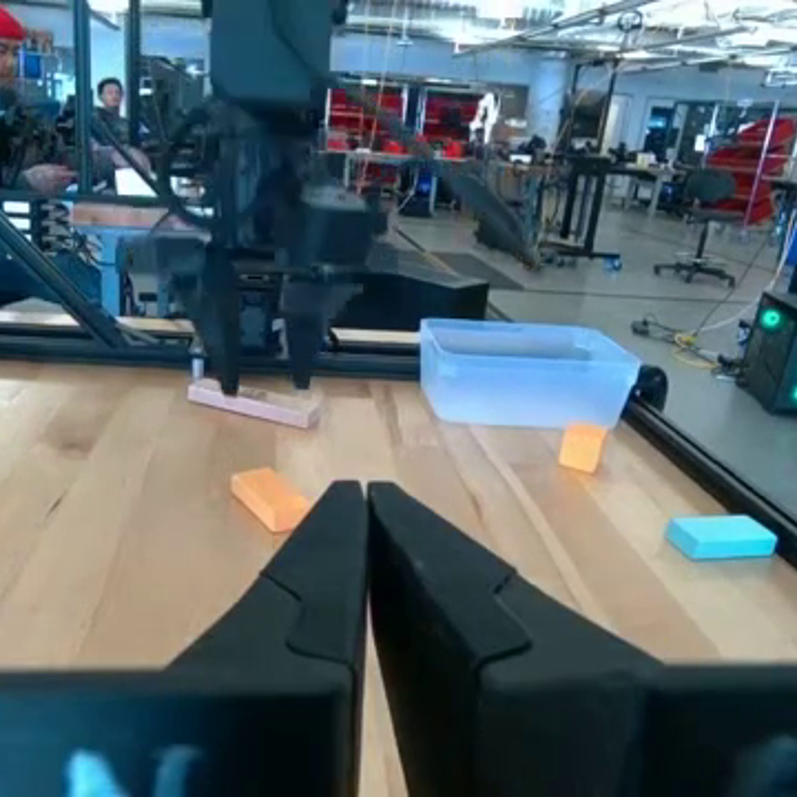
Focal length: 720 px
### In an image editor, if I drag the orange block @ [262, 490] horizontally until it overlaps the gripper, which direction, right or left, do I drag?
right

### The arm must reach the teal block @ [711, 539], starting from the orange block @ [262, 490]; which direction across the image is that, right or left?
right

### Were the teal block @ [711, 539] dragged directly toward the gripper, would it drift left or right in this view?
left

